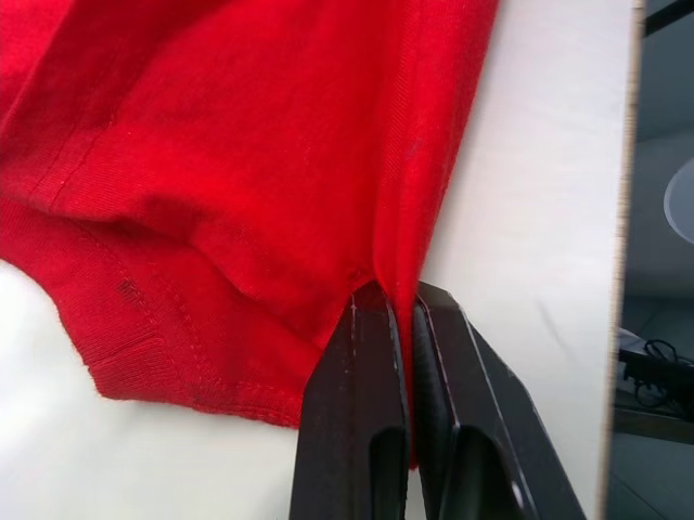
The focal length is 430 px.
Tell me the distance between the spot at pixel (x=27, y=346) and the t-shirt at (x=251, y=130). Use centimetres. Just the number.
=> 8
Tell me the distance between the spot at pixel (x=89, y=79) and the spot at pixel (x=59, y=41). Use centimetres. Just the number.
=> 1
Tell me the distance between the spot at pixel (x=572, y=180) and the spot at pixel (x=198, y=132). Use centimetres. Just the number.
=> 10
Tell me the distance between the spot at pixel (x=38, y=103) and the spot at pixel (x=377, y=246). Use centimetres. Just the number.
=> 9
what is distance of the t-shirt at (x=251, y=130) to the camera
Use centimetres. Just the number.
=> 11
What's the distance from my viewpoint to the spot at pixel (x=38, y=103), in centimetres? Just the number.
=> 10
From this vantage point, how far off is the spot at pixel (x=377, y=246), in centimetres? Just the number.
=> 9
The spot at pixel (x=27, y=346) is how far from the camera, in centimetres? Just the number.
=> 11
